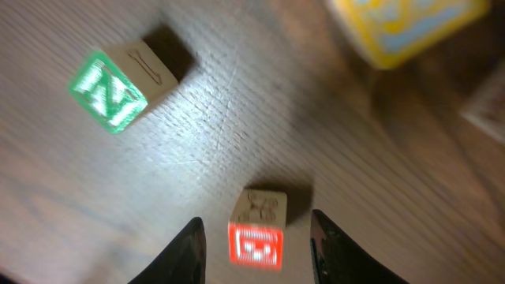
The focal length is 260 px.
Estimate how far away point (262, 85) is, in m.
0.128
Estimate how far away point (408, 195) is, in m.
0.139
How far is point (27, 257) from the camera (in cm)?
25.3
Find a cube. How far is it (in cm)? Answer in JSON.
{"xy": [123, 81], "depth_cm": 10.7}
